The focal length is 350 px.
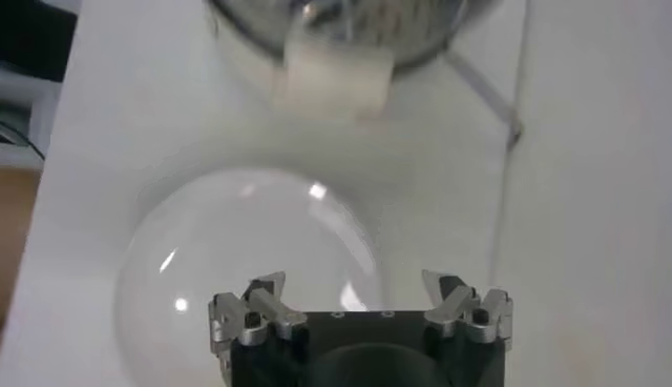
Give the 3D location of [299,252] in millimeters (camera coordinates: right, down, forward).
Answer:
(-49, 67, 441)

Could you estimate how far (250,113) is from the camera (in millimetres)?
438

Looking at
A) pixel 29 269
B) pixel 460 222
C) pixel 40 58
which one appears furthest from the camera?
pixel 40 58

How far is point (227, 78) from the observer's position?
433 mm

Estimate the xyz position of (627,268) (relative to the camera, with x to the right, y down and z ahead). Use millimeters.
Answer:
(480, 114, 568)

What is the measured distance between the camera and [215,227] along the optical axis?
417mm

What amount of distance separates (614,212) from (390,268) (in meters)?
0.40

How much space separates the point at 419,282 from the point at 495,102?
292 millimetres

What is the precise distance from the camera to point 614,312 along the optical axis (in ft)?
1.84

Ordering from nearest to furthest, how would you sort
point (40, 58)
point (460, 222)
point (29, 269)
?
point (29, 269) < point (460, 222) < point (40, 58)

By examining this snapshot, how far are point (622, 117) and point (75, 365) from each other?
33.81 inches

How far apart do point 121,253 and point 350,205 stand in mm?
282

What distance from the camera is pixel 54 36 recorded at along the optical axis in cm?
77.9

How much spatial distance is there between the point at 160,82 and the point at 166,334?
0.30 m

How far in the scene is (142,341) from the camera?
0.39 meters

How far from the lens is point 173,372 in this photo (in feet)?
1.32

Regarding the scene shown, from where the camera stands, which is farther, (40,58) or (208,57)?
(40,58)

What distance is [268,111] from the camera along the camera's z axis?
44.3 centimetres

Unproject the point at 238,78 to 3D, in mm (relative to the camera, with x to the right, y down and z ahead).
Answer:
(-126, -153, 436)

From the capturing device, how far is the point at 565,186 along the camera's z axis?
545 millimetres

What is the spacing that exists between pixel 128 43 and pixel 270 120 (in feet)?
0.61

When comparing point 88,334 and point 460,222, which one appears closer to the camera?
point 88,334
